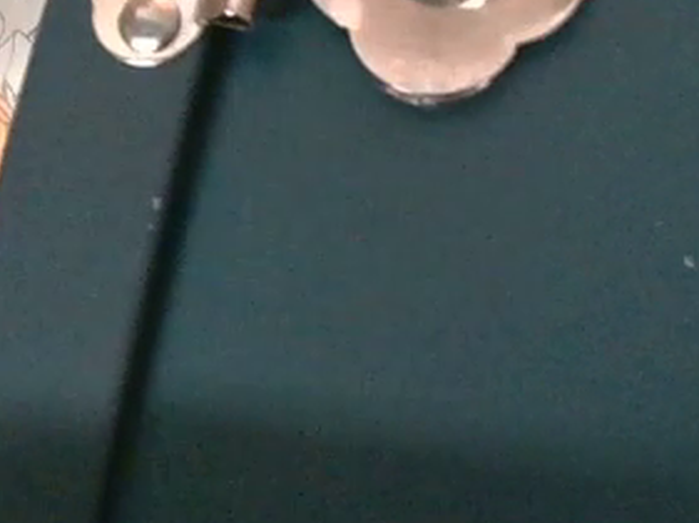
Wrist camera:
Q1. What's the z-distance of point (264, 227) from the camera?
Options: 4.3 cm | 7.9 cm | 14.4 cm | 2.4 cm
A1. 7.9 cm

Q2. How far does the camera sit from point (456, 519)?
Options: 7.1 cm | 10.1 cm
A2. 7.1 cm

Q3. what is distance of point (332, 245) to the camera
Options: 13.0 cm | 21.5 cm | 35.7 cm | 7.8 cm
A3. 7.8 cm

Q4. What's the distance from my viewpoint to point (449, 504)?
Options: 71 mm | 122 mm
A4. 71 mm

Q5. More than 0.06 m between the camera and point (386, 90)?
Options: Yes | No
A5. Yes

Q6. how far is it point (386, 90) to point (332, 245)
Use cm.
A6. 1.3 cm.

